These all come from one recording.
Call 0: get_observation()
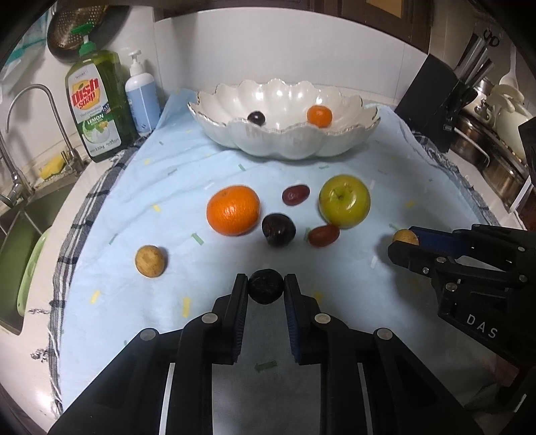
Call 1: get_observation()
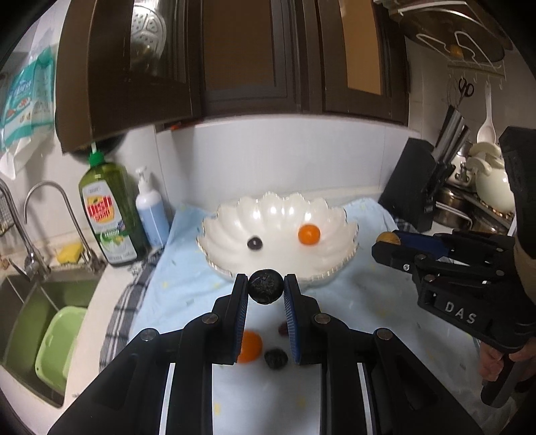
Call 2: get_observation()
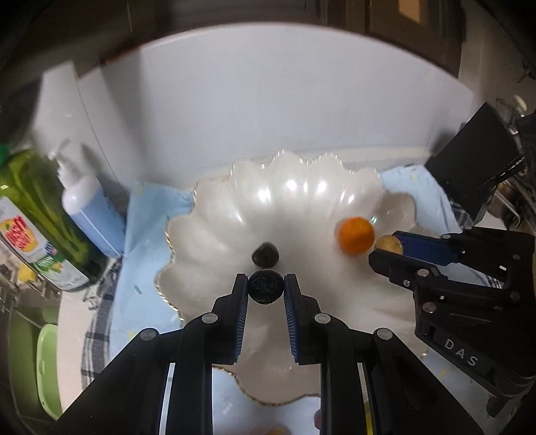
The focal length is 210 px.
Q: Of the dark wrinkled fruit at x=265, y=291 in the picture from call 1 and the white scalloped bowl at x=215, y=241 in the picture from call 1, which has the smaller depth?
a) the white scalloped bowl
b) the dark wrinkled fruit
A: b
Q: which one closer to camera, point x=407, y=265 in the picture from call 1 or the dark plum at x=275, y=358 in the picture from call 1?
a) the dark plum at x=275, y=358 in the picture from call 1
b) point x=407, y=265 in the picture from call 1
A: b
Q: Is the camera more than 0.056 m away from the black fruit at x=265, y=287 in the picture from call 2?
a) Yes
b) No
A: a
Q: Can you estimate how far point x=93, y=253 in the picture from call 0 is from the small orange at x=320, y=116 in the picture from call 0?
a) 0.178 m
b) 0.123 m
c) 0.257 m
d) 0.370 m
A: d
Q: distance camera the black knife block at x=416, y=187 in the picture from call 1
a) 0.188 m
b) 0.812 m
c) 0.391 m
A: c
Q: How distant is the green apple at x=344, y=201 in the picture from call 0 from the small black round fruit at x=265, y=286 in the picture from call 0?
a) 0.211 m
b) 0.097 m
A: b
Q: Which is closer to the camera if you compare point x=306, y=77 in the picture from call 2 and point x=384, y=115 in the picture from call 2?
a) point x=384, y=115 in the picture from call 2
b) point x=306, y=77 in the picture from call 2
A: b
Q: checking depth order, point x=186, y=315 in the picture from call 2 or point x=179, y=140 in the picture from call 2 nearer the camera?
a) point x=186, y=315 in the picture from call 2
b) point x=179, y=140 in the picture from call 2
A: a
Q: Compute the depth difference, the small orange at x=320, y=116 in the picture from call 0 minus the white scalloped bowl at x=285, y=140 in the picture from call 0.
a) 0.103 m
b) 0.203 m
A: a
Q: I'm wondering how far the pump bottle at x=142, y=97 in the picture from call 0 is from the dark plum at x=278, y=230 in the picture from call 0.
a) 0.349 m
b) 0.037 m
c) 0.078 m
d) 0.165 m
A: a
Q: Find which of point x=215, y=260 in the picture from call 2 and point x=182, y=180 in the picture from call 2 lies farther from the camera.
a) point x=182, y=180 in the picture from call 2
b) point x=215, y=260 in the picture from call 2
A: a
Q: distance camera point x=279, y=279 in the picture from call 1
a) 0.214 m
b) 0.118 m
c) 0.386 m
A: b
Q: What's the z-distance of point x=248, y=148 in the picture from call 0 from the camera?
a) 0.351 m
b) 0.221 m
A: b
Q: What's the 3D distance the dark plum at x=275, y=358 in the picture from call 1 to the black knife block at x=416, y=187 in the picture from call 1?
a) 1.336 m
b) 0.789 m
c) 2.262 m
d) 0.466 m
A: d
